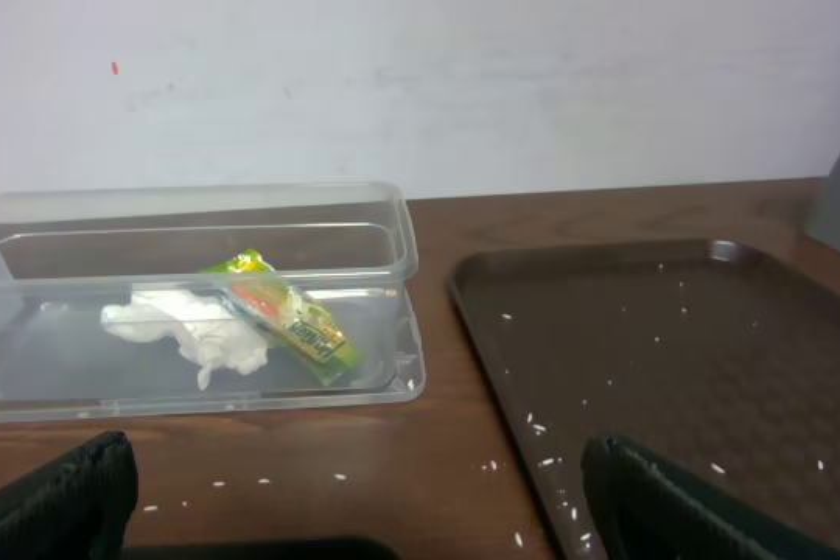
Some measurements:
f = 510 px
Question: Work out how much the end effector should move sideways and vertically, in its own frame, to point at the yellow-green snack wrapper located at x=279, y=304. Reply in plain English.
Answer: The alignment correction needed for the yellow-green snack wrapper located at x=279, y=304 in gripper coordinates is 0.046m left and 0.068m down.

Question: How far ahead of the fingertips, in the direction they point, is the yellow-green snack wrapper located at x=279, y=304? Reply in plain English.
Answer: The approach-axis offset between the TCP and the yellow-green snack wrapper located at x=279, y=304 is 0.184m.

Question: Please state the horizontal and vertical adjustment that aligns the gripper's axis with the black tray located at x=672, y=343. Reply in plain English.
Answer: The in-plane displacement from the gripper axis to the black tray located at x=672, y=343 amounts to 0.231m right and 0.133m down.

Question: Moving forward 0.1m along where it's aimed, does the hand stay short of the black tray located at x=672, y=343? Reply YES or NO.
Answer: YES

